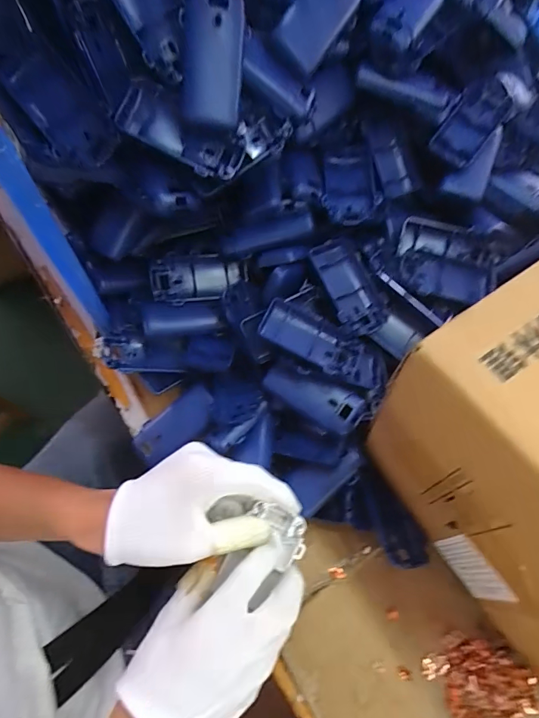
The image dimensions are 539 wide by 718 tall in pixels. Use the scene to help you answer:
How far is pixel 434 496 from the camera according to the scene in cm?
30.9

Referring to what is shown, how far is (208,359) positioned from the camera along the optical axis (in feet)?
1.34

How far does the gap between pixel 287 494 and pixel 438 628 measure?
195 mm

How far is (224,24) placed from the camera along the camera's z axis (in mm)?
309

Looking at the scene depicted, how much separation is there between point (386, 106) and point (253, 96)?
0.481ft

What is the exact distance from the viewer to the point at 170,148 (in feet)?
1.06

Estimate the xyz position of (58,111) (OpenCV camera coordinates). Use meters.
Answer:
(-0.163, -0.191, 0.322)

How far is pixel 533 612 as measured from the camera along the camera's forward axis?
266mm

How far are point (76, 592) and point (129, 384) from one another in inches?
9.05

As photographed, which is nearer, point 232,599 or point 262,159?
point 232,599

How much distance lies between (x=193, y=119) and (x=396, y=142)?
0.726ft

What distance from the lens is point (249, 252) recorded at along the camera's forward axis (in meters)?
0.41

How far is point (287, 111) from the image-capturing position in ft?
1.13

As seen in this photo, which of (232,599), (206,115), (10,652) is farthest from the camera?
(10,652)

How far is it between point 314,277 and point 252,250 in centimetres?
6.7

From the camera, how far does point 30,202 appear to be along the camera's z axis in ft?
1.03

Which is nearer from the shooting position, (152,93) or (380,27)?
(152,93)

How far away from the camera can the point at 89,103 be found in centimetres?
31.5

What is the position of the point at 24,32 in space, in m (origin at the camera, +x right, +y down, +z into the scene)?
(-0.183, -0.243, 0.311)

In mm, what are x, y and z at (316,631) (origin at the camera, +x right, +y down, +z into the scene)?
(40, 234, 358)

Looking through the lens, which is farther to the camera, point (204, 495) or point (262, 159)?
point (262, 159)

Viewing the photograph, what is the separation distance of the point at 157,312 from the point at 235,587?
252 millimetres

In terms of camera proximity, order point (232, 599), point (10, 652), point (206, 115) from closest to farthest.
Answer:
point (232, 599) < point (206, 115) < point (10, 652)
